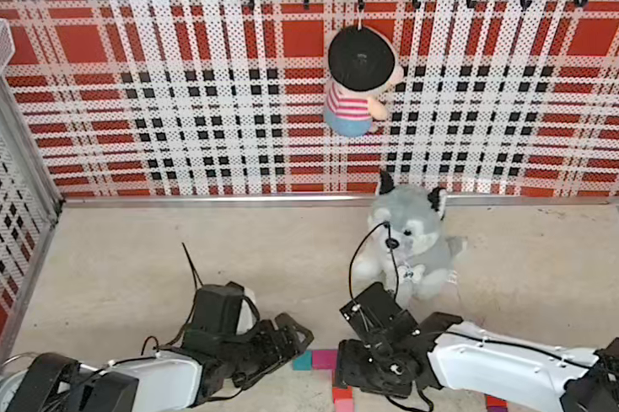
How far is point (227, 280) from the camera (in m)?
1.114
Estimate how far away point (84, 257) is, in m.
1.160
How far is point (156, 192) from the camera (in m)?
1.283
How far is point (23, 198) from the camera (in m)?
1.185
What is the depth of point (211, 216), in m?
1.226
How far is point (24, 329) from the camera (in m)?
1.058
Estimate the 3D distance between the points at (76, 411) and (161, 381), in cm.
9.8
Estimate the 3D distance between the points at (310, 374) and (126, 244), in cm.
45.4
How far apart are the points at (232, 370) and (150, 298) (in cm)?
33.4
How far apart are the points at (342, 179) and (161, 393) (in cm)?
74.2
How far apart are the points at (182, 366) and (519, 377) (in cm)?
35.3
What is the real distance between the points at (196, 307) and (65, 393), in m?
0.251
